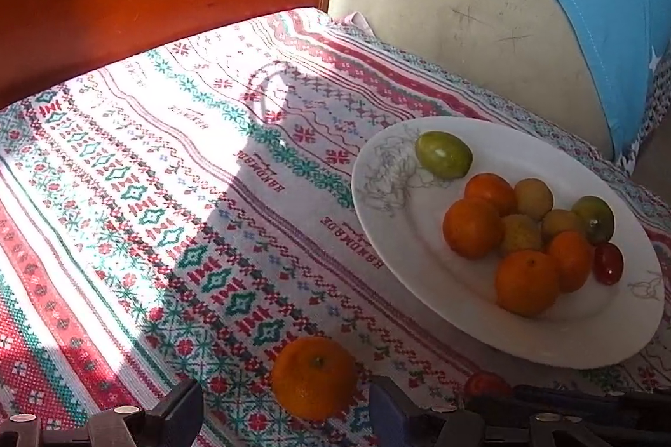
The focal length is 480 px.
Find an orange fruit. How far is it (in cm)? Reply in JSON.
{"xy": [314, 375], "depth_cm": 16.6}
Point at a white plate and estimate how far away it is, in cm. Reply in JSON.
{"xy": [593, 327], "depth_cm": 20.3}
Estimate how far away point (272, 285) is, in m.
0.213
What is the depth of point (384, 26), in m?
0.414
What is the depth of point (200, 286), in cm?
21.1
